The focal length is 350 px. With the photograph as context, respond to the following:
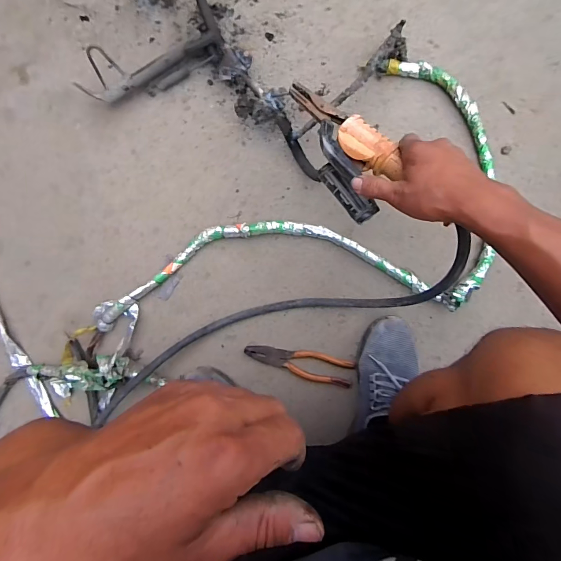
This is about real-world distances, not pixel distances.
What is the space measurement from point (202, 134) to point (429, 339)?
20.38 inches

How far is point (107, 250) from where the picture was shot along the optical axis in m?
0.599

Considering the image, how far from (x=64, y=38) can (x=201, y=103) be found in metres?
0.243

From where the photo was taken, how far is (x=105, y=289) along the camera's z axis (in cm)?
60.4

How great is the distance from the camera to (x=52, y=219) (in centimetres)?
58.9

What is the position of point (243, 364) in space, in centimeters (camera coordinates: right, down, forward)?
(-6.6, 14.8, 61.2)

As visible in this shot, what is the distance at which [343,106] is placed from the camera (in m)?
0.582

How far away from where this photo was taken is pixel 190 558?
0.494ft

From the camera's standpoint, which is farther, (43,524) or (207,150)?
(207,150)

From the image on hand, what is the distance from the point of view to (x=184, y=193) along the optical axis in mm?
594

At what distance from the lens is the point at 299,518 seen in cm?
16.8

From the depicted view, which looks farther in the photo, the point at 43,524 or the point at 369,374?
the point at 369,374

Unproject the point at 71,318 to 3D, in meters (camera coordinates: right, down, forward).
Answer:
(-0.363, 0.066, 0.599)

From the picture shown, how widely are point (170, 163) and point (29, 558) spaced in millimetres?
558

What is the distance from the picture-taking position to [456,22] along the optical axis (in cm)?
56.4

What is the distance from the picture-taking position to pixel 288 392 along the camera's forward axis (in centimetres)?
61.7

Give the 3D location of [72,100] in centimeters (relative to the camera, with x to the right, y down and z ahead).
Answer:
(-34.3, -29.7, 57.6)

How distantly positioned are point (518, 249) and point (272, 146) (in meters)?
0.402

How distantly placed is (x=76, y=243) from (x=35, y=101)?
0.787 ft

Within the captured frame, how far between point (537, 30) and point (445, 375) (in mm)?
604

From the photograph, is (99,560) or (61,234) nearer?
(99,560)
